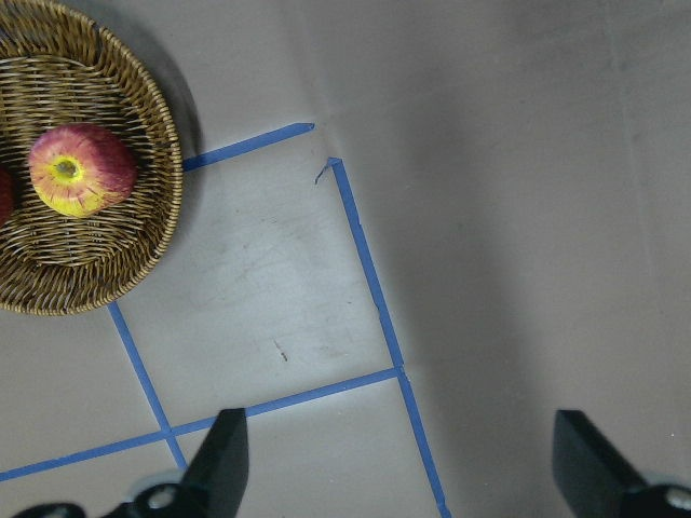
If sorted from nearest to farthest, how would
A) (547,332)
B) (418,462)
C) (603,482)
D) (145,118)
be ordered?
(603,482)
(145,118)
(547,332)
(418,462)

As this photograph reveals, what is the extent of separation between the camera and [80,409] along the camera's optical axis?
1.562ft

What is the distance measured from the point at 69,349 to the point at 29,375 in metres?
0.050

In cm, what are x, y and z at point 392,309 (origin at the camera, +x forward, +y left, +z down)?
(44.7, -3.7, 4.6)

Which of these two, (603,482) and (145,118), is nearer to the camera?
(603,482)

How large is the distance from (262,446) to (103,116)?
0.329 meters

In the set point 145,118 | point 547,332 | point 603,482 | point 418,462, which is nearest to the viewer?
point 603,482

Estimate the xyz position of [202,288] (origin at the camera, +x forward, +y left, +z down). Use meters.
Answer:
(0.446, 0.132, 0.028)

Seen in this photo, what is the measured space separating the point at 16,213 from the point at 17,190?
20 millimetres

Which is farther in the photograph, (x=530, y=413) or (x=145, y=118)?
(x=530, y=413)

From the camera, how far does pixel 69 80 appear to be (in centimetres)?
40.3

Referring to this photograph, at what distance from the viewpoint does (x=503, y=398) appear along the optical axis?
465 mm

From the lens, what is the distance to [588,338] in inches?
17.74

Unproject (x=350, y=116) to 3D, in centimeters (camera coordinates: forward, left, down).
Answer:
(41.0, 0.0, -11.6)

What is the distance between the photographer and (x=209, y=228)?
17.06 inches

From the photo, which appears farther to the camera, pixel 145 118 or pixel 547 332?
pixel 547 332

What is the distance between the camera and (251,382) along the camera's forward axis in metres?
0.466

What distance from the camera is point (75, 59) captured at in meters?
0.398

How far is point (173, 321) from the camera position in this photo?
1.488 ft

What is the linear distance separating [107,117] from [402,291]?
0.945ft

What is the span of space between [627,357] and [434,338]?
0.581ft

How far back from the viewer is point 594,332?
1.474 ft

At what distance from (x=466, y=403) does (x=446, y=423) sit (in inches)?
1.11
